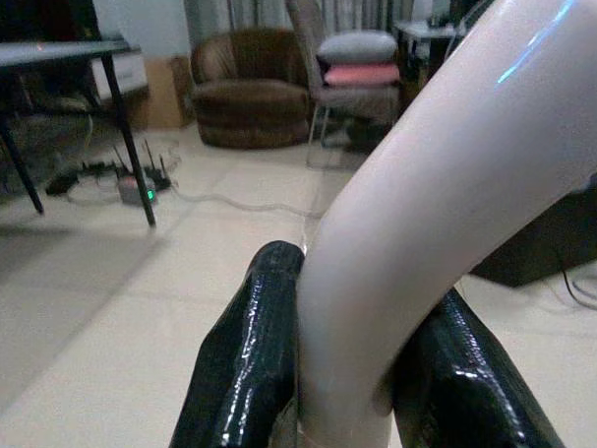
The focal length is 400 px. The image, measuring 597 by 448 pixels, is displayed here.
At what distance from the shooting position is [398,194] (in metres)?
0.059

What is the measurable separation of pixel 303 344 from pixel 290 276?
1.2cm

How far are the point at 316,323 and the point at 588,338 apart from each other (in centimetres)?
108.2

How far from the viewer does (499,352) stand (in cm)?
6.0

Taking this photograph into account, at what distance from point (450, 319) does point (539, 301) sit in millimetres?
1112

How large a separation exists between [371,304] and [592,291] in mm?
1225

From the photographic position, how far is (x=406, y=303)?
2.42 inches

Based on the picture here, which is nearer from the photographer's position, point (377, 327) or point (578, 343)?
point (377, 327)

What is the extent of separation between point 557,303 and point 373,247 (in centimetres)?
113.9

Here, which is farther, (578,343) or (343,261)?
(578,343)

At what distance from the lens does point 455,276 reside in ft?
0.205

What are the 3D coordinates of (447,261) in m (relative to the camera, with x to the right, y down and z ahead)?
(0.022, 0.006, 0.060)

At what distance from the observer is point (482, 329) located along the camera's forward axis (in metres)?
0.063

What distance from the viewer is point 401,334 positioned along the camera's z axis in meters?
0.064

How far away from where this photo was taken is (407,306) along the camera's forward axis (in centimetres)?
6.2

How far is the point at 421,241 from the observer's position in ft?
0.192

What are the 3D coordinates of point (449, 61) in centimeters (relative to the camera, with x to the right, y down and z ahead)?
(2.4, -2.6, 6.3)

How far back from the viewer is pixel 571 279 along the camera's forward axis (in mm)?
1060

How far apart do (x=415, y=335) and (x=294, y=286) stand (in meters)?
0.022

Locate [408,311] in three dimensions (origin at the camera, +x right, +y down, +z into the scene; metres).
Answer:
(0.017, 0.014, 0.062)

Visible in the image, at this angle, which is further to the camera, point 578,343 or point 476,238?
point 578,343
